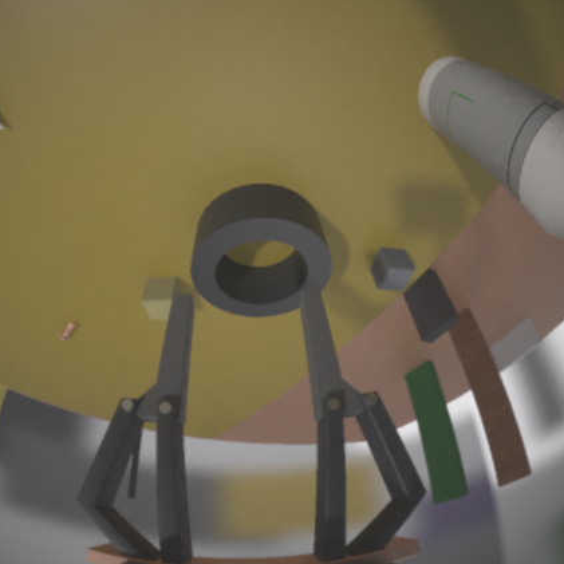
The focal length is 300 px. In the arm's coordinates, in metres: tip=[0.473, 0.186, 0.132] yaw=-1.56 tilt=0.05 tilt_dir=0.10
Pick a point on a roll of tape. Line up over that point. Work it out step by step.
Roll of tape: at (255, 223)
Going straight down, the gripper lands at: (244, 172)
Offset right in the image: about 0.007 m
Offset up in the image: about -0.014 m
Image right, in the arm's axes = (cos(yaw), sin(yaw)) = (cos(-1.56), sin(-1.56)) = (0.011, -1.000)
Image up, in the arm's axes = (-sin(yaw), cos(yaw)) = (1.000, 0.011)
Move = offset right * image right + offset up * image up = 0.007 * (0.011, -1.000) + (-0.014) * (1.000, 0.011) = (-0.014, -0.007) m
Target = tip + move = (0.473, 0.186) + (-0.014, -0.007) = (0.459, 0.179) m
Length of the move = sqrt((-0.014)^2 + (-0.007)^2) = 0.016 m
Lined up already (within 0.02 m)? 0.016 < 0.02, so yes
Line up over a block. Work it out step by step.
Block: at (160, 296)
Going straight down, the gripper lands at: (244, 172)
Offset right in the image: about -0.087 m
Offset up in the image: about -0.117 m
Image right, in the arm's axes = (cos(yaw), sin(yaw)) = (cos(-1.56), sin(-1.56)) = (0.011, -1.000)
Image up, in the arm's axes = (-sin(yaw), cos(yaw)) = (1.000, 0.011)
Move = offset right * image right + offset up * image up = -0.087 * (0.011, -1.000) + (-0.117) * (1.000, 0.011) = (-0.118, 0.086) m
Target = tip + move = (0.473, 0.186) + (-0.118, 0.086) = (0.355, 0.272) m
Length of the move = sqrt((-0.118)^2 + 0.086^2) = 0.146 m
Lined up already (within 0.02 m)? 0.146 >= 0.02, so no
